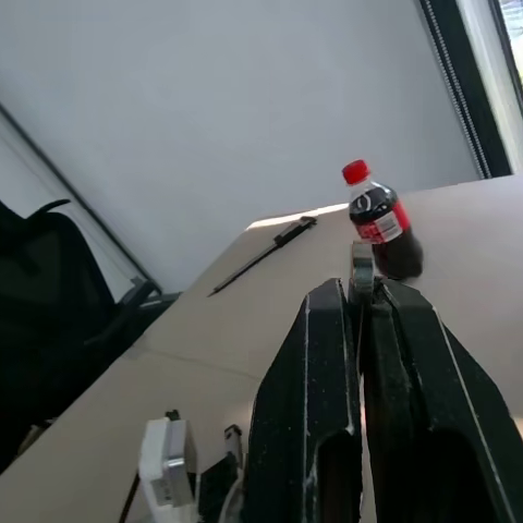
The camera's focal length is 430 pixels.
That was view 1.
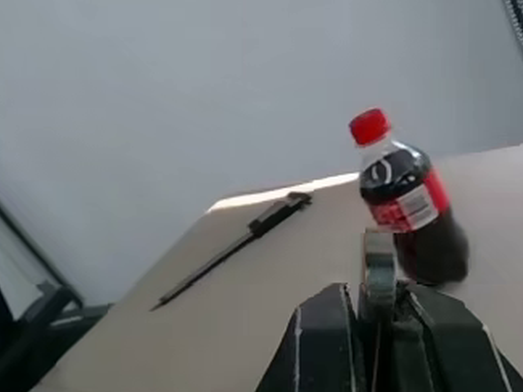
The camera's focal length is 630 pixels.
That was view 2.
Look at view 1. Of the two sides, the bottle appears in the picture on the right.
